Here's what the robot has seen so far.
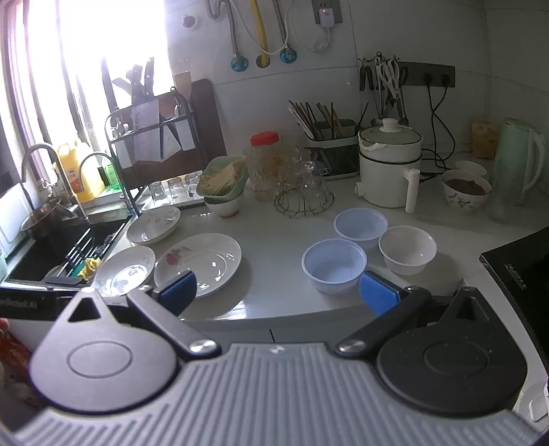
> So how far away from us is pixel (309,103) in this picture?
765 mm
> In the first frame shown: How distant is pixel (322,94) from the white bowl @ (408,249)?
553 mm
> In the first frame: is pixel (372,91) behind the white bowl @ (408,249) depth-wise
yes
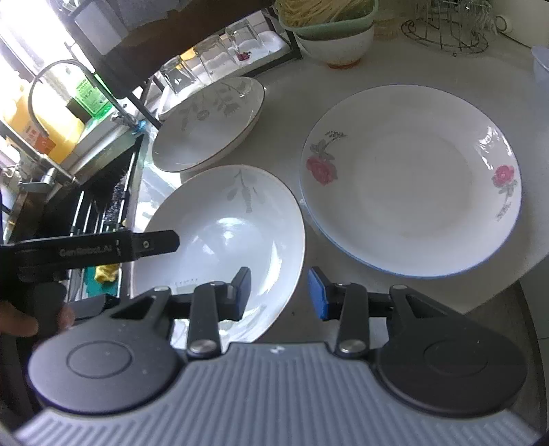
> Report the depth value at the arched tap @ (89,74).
349 mm
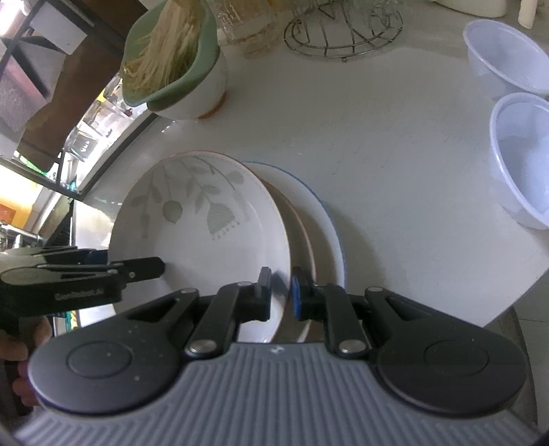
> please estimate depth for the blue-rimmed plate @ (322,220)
163 mm
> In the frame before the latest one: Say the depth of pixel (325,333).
176 mm
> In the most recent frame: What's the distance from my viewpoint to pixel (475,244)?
153 mm
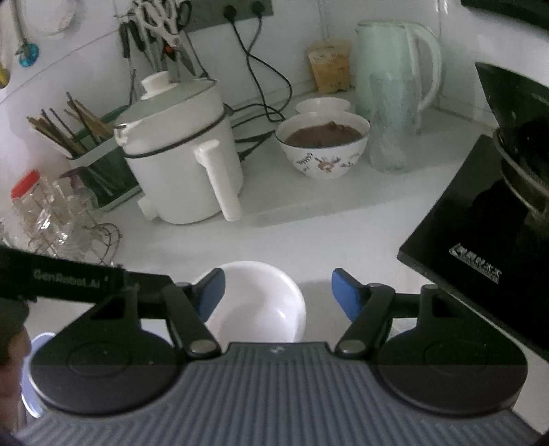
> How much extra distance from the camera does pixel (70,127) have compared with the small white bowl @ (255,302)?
106 mm
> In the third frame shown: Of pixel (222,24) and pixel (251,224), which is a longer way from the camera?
pixel (222,24)
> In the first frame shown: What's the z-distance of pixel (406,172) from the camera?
530 mm
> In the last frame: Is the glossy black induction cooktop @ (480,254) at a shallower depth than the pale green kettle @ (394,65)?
yes
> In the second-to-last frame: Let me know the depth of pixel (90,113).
340 mm
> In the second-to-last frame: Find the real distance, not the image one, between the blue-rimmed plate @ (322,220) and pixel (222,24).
302 mm
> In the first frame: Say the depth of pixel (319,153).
750 mm
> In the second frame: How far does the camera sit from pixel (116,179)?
500 mm
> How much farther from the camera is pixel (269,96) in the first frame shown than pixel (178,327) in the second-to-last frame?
692 mm
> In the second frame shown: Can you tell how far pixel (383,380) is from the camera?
41 mm
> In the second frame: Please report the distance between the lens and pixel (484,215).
155 mm
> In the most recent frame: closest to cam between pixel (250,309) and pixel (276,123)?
pixel (250,309)
